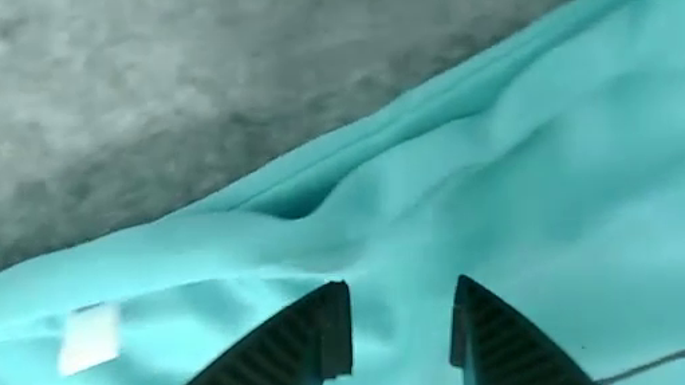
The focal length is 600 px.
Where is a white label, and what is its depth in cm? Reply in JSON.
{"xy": [89, 337], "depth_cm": 12.4}
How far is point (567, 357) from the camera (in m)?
0.103
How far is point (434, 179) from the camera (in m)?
0.129
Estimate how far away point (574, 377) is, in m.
0.098
